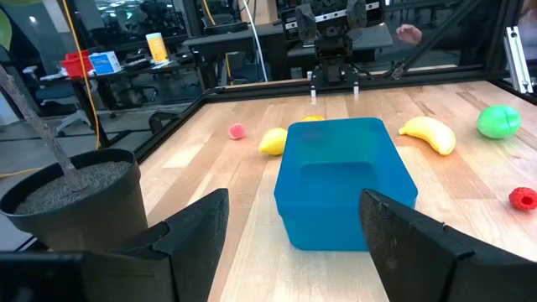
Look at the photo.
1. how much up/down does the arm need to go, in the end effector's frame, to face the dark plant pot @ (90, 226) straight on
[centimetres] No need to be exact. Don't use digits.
down by nine centimetres
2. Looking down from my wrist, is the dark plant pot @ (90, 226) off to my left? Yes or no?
yes
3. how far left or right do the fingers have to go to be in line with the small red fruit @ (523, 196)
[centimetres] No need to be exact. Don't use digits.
right by twenty-five centimetres
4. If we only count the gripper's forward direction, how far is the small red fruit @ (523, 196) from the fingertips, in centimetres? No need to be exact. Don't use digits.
fifteen centimetres
